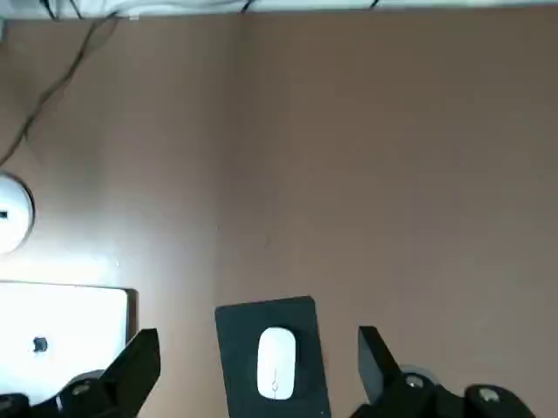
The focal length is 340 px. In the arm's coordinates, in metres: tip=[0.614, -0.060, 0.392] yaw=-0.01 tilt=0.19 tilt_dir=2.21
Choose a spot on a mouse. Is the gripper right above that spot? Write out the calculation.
Mouse: pixel (276, 361)
Where the gripper would land: (303, 252)
Gap right in the picture ≈ -0.042 m
Gap up in the picture ≈ -0.165 m
Picture right, in the arm's axes = (cos(yaw), sin(yaw)) = (cos(-0.01), sin(-0.01)) = (1.000, -0.010)
Picture up, in the arm's axes = (-sin(yaw), cos(yaw)) = (0.010, 1.000)
Move = gap right * picture right + gap up * picture up = -0.042 * (1.000, -0.010) + (-0.165) * (0.010, 1.000) = (-0.044, -0.165) m
New position = tip + move = (0.614, -0.060) + (-0.044, -0.165) = (0.570, -0.225) m
Distance to move = sqrt((-0.044)^2 + (-0.165)^2) = 0.171 m
Lined up (within 0.02 m)? 0.171 >= 0.02, so no
